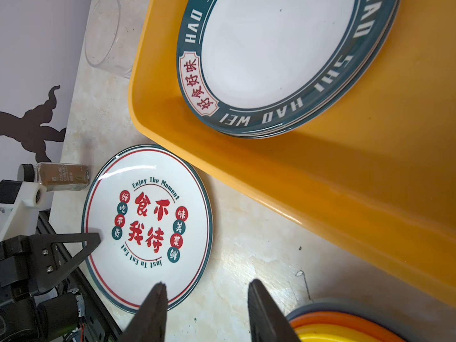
### Right or left: which way to slide the gripper toward the yellow-orange plastic bin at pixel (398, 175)?
right

### whats the distance gripper tips -> the top plate at pixel (273, 47)
Use centimetres.
about 19.6 centimeters

### how far forward along the gripper's axis is the yellow-orange plastic bin relative to the finger tips
Use centimetres.
about 7.4 centimeters

### The yellow-orange plastic bin - up or down from the gripper axis in the wrist image?
up

